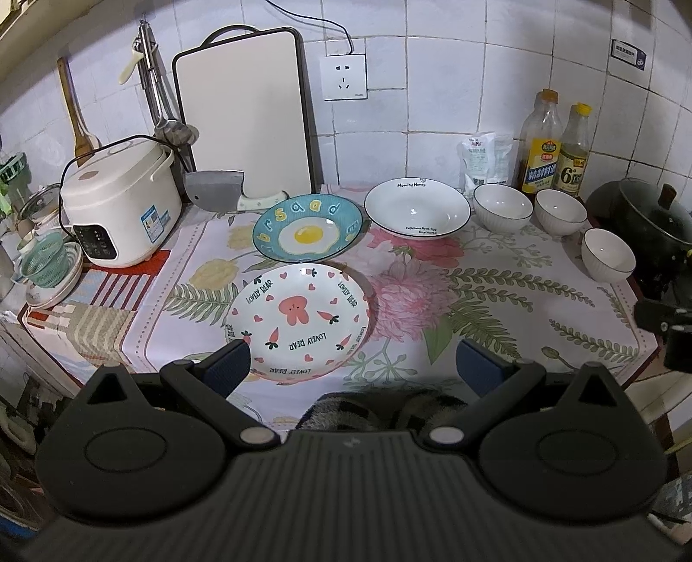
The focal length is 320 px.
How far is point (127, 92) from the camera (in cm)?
58.8
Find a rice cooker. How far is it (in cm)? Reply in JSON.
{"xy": [119, 201], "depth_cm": 47.1}
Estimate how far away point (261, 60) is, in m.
0.54
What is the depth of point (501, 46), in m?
0.48
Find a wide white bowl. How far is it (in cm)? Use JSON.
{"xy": [418, 208], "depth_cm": 62.5}
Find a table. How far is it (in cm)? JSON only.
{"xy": [498, 298], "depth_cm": 45.8}
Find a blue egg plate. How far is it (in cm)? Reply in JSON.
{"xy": [308, 228], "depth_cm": 60.2}
